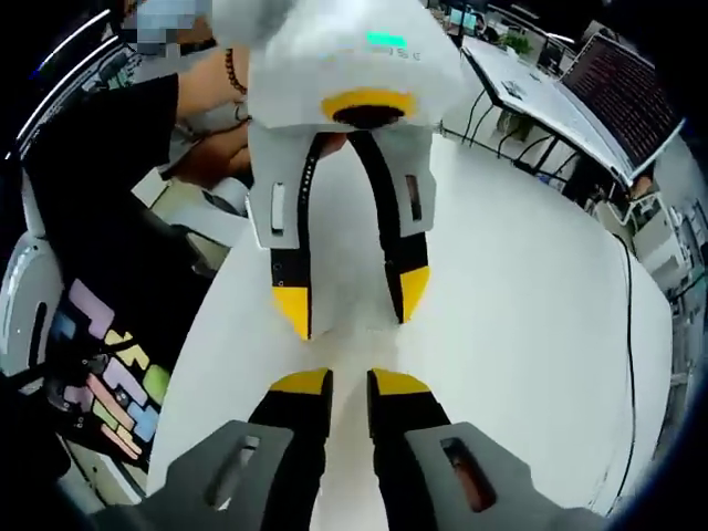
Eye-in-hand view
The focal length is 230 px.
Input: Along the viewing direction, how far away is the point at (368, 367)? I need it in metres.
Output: around 0.160 m
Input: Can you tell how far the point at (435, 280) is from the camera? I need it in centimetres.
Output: around 19.1 cm
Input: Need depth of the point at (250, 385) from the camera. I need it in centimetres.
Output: around 15.1 cm
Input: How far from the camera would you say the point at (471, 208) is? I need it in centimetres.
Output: around 22.8 cm
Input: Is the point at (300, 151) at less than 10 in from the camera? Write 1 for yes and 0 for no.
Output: 1
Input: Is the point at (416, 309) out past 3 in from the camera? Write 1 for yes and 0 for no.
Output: 1
